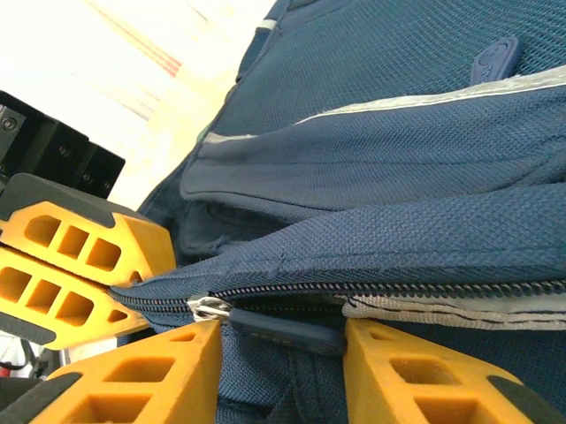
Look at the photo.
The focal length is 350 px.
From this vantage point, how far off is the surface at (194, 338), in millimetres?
approx. 79 mm
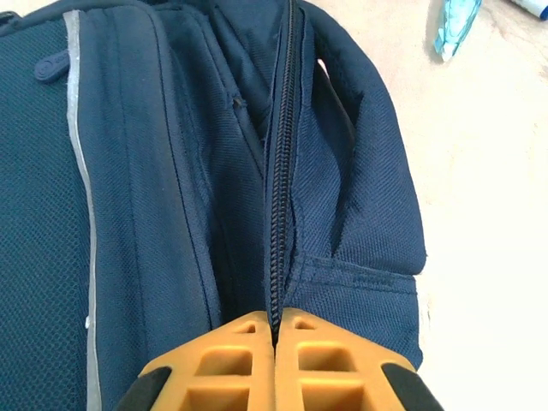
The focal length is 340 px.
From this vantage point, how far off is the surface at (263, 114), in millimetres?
approx. 156 mm
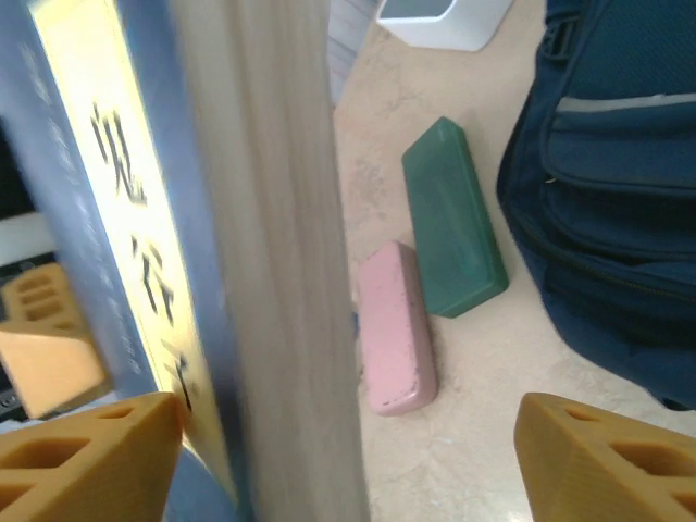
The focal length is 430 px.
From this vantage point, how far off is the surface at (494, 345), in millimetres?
approx. 328 mm
